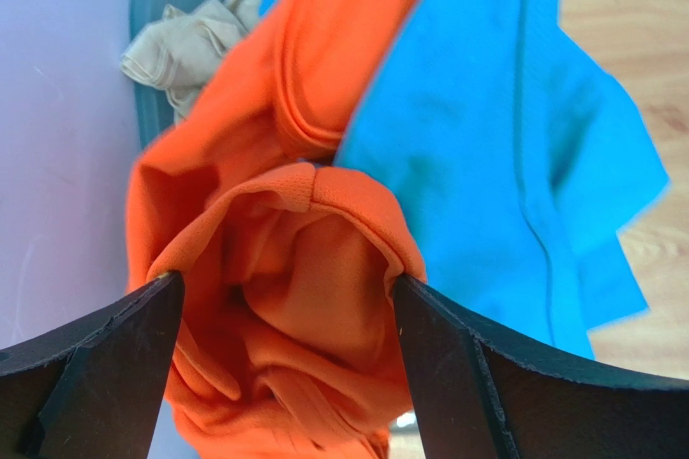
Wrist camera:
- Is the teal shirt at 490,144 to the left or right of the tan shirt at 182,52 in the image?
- Right
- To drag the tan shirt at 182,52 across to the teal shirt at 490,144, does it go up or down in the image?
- Down
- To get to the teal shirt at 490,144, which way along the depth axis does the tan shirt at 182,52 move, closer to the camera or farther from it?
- Closer
